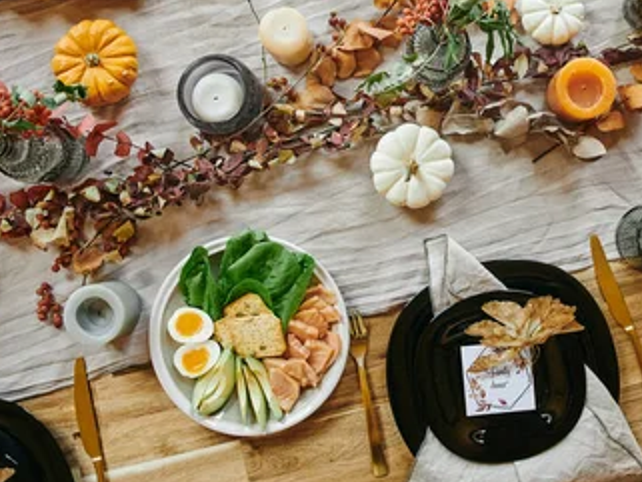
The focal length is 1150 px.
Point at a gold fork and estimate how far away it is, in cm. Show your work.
Pixel: (367, 393)
Edges: (353, 313), (381, 475)
Apparent size = sqrt((381 - 353)^2 + (475 - 313)^2) = 164 px
Actual size: about 18.4 cm
Depth = focal length * actual size / apparent size = 1150 * 18.4 / 164 = 129.0 cm
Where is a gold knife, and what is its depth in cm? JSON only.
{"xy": [627, 325], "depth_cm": 130.3}
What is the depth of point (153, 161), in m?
1.315
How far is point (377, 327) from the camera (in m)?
1.307
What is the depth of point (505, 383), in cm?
126.6
